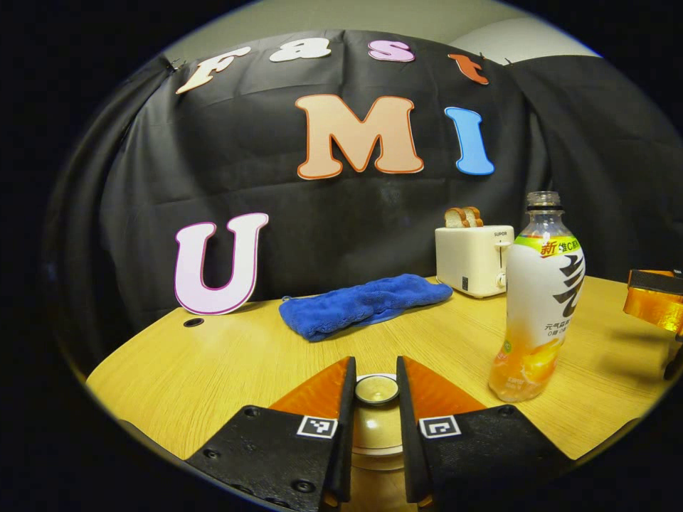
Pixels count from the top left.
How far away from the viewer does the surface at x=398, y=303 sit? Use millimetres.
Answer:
386 millimetres
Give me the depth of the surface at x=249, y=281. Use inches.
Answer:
19.7 inches
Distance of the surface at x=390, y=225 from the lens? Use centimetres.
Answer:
59.8 centimetres
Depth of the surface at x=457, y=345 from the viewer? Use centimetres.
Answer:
24.2 centimetres
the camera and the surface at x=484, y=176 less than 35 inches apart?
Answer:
yep
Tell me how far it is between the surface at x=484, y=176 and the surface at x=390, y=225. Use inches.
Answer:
15.5 inches
